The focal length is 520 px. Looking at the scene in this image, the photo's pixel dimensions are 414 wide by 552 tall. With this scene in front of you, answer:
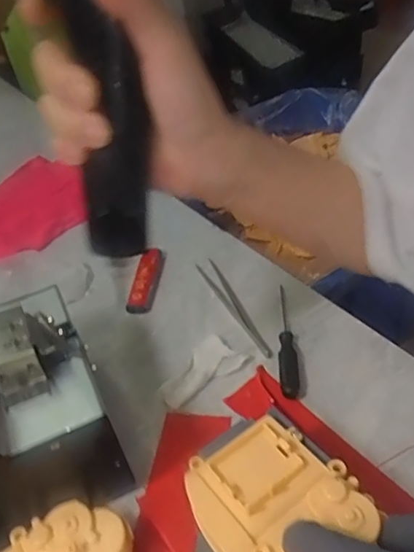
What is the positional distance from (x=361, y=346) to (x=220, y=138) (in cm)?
20.8

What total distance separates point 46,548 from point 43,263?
287 millimetres

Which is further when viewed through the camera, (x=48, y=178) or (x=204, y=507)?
(x=48, y=178)

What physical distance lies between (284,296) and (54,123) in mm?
247

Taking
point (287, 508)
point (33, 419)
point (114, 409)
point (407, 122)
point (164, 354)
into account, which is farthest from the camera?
point (164, 354)

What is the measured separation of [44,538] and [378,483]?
196 millimetres

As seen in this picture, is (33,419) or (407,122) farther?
(407,122)

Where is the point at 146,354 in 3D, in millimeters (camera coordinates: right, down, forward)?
(-48, 63, 416)

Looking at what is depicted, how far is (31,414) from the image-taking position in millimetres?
287

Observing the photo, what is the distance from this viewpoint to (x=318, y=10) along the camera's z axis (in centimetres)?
223.0

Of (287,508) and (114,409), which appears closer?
(287,508)

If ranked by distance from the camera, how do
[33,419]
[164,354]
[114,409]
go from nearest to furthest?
[33,419]
[114,409]
[164,354]

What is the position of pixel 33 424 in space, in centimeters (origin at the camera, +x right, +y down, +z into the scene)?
(-9.3, 8.0, 28.0)

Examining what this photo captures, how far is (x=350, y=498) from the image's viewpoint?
24.1cm

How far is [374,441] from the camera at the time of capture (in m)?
0.330

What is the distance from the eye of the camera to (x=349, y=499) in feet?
0.791

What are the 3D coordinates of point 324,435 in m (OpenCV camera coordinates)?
(0.079, 0.107, 0.340)

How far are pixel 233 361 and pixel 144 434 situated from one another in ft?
0.275

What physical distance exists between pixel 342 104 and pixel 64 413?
2.490ft

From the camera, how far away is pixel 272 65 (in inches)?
80.90

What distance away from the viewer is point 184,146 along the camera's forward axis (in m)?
0.268

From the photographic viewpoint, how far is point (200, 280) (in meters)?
0.475

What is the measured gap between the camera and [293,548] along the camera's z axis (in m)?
0.224
